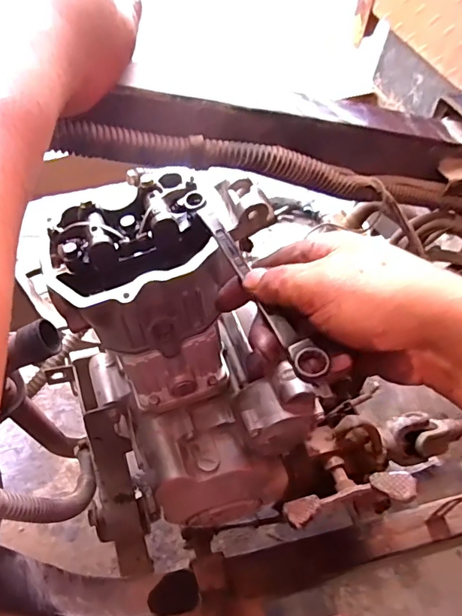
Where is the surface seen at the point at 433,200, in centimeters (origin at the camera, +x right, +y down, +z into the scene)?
(15.3, -7.8, 42.0)

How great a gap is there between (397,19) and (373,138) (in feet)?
2.42

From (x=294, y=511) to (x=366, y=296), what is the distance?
301 mm

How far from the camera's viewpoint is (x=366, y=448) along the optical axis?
0.55 metres

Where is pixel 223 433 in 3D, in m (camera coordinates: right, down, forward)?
(-0.009, 0.133, 0.491)

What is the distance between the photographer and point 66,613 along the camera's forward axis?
1.262 ft

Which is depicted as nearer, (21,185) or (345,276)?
(21,185)

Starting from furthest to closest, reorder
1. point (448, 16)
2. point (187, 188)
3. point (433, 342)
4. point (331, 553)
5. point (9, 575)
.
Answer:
point (448, 16) > point (331, 553) > point (187, 188) > point (9, 575) > point (433, 342)

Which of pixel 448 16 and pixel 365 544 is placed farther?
pixel 448 16

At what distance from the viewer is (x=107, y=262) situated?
1.286ft

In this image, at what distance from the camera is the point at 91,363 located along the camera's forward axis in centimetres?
55.2

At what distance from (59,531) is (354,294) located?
82.8 cm

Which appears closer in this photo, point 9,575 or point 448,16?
point 9,575

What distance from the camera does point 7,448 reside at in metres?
0.97

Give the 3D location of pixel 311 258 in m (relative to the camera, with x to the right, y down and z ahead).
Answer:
(0.047, -0.027, 0.315)

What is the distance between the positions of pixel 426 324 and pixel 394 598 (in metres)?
0.82

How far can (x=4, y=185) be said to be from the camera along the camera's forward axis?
173mm

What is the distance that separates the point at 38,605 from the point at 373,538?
453mm

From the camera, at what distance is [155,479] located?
18.28 inches

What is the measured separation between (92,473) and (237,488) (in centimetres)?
21.7

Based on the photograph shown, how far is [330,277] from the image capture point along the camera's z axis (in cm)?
27.8

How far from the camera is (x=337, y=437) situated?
51.4 centimetres

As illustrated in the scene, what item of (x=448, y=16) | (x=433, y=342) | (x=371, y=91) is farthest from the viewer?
(x=371, y=91)
